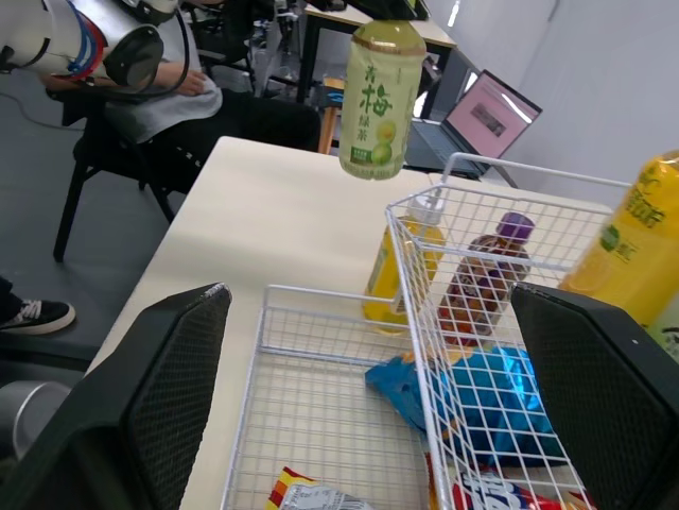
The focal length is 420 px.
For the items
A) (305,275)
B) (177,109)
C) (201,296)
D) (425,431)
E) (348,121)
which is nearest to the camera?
(201,296)

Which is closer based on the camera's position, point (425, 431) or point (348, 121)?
point (425, 431)

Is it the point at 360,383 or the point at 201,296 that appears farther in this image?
the point at 360,383

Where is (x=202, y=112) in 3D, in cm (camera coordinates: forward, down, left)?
(116.4, -40.8, 39.5)

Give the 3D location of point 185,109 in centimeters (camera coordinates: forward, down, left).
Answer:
(112.1, -39.9, 42.7)

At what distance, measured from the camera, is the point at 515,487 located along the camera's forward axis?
24.2 cm

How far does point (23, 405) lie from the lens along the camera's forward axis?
399 millimetres

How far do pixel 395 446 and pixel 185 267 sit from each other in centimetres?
28.0

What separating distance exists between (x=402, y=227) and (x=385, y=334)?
161 mm

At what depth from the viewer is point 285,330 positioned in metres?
0.405

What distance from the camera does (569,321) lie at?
0.080m

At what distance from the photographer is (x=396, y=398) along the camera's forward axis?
318 mm

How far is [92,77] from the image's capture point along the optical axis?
36.7 centimetres

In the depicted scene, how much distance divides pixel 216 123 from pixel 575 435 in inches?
49.65

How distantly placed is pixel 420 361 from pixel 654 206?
143mm

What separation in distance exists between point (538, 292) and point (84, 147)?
1.259 meters

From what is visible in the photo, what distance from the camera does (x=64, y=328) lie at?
1.092m

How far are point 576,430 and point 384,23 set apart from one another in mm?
324

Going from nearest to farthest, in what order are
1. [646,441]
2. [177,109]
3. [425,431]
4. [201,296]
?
1. [646,441]
2. [201,296]
3. [425,431]
4. [177,109]

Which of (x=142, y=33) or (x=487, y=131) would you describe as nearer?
(x=142, y=33)

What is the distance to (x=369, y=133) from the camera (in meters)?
0.360

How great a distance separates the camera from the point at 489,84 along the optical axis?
120.8cm

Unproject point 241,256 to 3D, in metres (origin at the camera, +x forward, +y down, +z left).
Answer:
(0.478, 0.000, 0.116)
